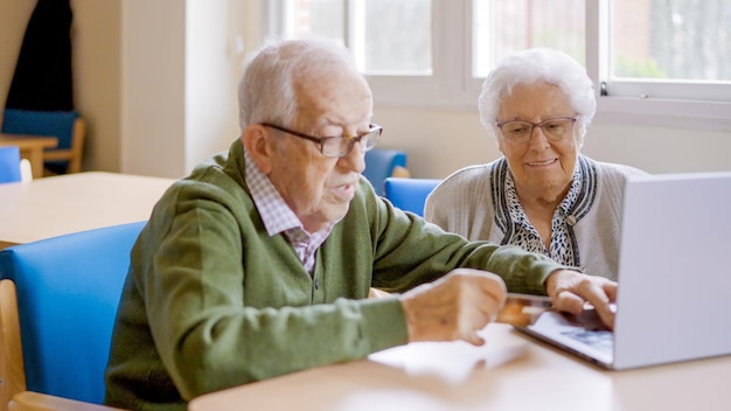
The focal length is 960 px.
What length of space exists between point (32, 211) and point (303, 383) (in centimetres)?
195

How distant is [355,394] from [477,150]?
2.93 meters

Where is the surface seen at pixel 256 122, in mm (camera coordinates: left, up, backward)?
(178, 136, -1562)

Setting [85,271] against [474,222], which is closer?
[85,271]

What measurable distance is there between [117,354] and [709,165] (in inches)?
86.9

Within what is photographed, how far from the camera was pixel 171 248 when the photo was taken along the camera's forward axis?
1372 mm

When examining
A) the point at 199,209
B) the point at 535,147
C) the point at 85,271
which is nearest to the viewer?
the point at 199,209

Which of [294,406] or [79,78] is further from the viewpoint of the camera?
[79,78]

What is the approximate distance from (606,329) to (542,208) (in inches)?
33.3

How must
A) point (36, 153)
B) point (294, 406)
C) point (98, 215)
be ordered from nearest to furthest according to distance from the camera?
point (294, 406) < point (98, 215) < point (36, 153)

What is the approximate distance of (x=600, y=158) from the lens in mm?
3529

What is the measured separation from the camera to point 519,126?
7.46 feet

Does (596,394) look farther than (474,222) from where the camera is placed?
No

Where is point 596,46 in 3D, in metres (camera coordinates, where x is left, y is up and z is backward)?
(-0.85, 0.59, -3.54)

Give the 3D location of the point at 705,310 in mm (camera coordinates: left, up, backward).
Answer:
(-473, -145, -1331)

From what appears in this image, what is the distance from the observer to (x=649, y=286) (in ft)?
4.12

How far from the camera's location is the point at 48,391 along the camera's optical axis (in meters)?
1.61

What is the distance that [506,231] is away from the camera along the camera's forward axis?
2256 millimetres

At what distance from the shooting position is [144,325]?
5.05ft

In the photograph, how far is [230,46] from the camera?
5.16m

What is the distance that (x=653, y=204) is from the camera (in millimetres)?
1214

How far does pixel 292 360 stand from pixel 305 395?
7cm

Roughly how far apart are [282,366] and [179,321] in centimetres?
15
